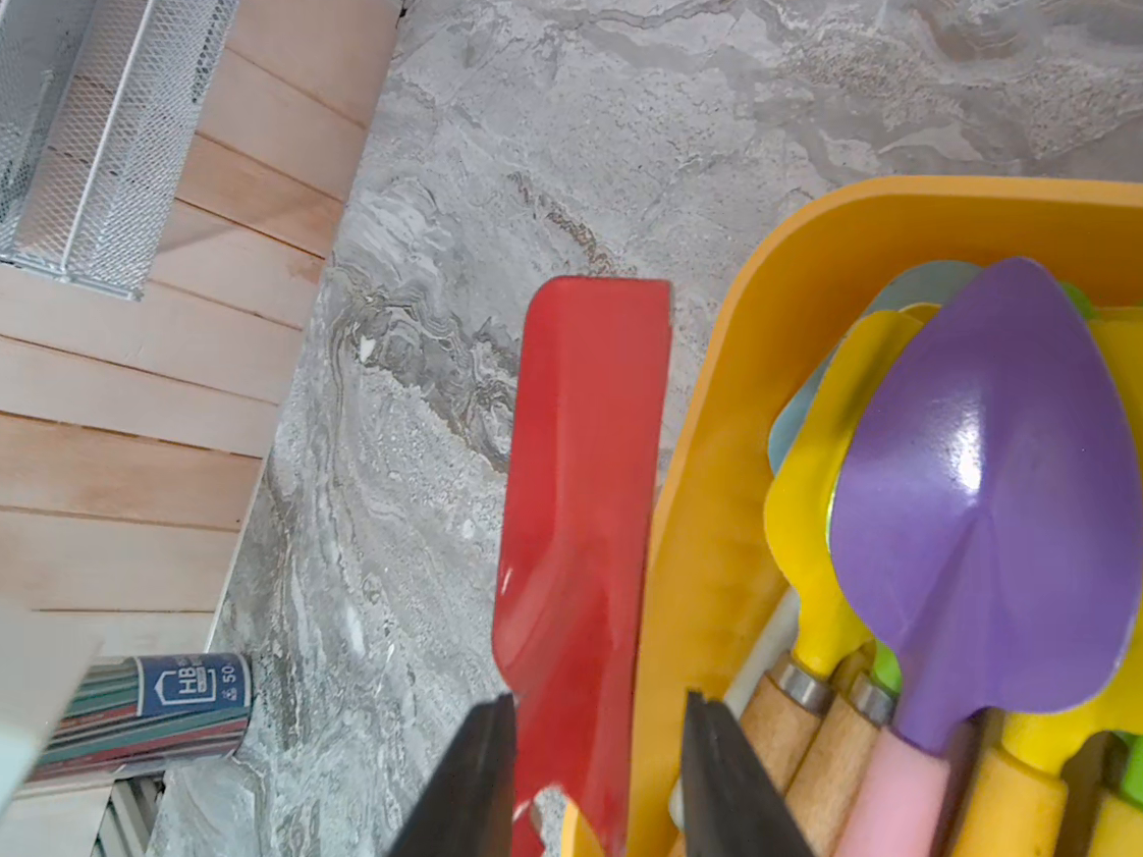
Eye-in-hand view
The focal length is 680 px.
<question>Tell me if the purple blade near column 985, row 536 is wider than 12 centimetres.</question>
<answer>No</answer>
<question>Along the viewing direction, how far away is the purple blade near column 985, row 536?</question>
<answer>16.9 centimetres</answer>
